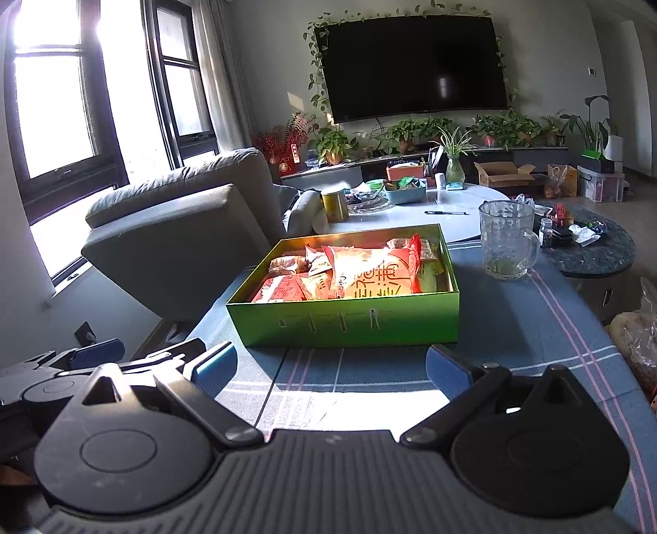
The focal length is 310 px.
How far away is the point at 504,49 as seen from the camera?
5.673 feet

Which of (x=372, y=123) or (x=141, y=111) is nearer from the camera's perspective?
(x=141, y=111)

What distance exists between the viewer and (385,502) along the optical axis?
0.038m

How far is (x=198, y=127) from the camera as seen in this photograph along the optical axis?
6.286 feet

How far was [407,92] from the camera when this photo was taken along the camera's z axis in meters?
2.037

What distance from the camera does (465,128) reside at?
6.953ft

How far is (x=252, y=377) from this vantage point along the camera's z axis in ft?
1.025

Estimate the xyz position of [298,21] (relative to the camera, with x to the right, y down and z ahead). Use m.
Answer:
(-0.271, -2.018, 1.831)

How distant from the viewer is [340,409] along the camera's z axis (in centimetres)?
25.5

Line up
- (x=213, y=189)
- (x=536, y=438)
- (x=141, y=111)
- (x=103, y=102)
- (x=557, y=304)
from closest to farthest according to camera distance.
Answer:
(x=536, y=438), (x=557, y=304), (x=213, y=189), (x=103, y=102), (x=141, y=111)

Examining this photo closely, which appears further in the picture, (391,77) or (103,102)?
(391,77)

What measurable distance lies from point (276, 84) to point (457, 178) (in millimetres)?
1801

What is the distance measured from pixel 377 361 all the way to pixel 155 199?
618mm

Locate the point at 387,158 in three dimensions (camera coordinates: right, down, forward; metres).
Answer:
(0.413, -0.857, 2.163)

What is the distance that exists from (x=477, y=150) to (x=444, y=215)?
1560 millimetres

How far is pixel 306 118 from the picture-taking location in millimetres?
2217

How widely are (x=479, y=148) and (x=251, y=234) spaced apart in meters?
2.103

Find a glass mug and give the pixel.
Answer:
[507,240]

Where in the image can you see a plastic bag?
(637, 337)

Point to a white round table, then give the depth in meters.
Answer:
(411, 210), 0.987 meters
